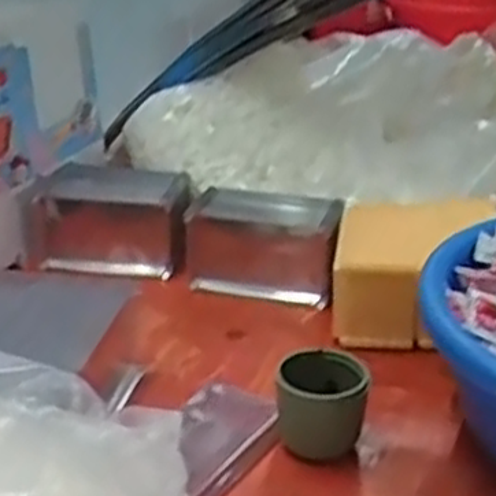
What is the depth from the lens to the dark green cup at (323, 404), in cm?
68.1
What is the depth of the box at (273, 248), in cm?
90.9
